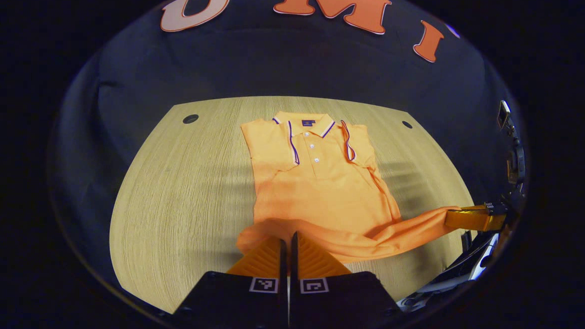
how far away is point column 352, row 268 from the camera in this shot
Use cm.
19.7 cm
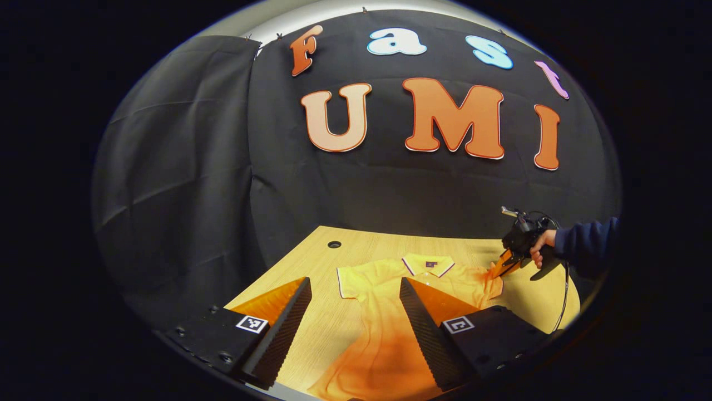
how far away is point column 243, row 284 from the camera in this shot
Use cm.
70.8 cm
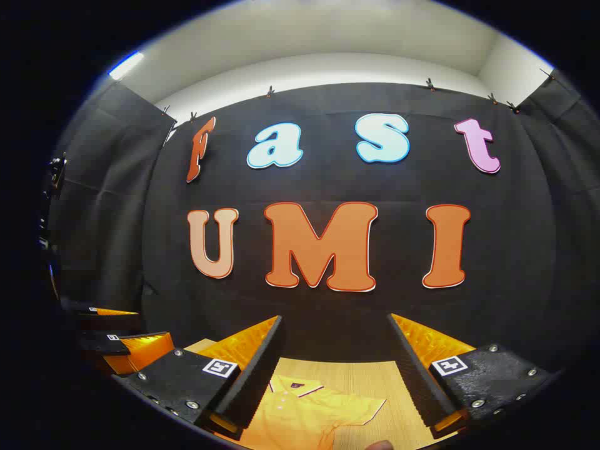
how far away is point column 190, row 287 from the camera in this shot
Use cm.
71.7 cm
